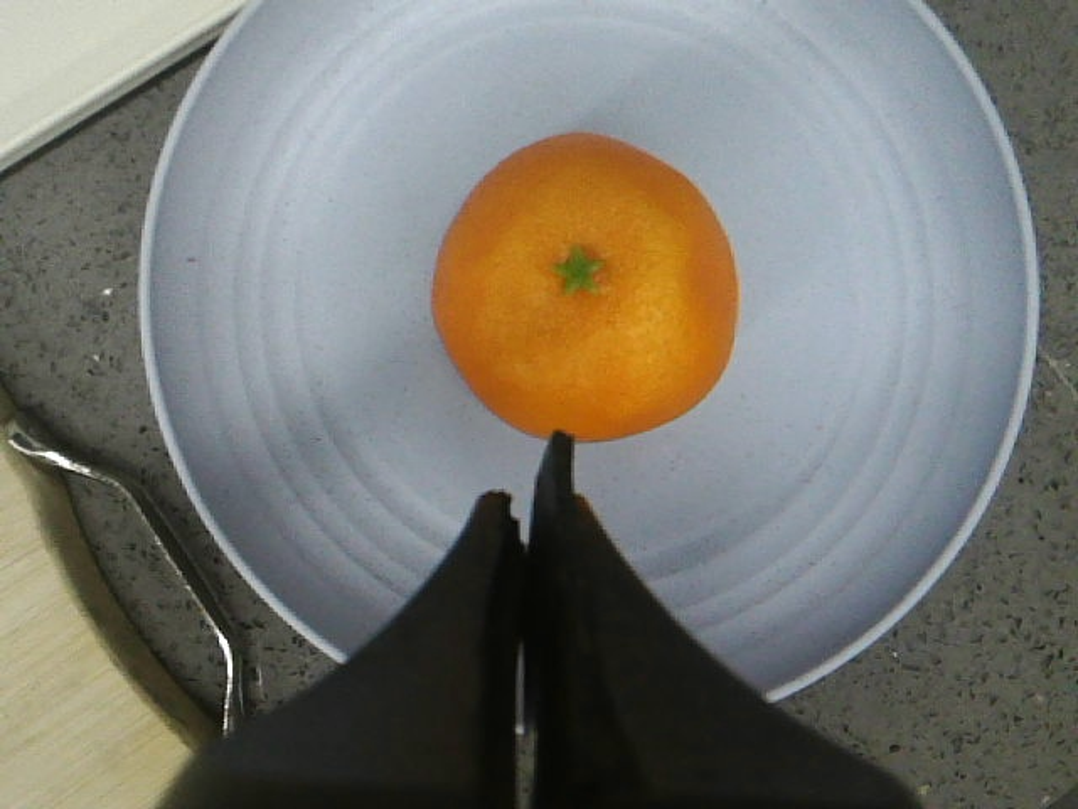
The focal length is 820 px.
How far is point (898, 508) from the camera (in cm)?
22.2
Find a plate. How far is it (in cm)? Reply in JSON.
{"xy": [787, 514], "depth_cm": 23.5}
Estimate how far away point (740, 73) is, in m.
0.245
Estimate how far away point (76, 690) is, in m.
0.210
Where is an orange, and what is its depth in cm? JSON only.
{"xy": [585, 295], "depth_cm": 17.6}
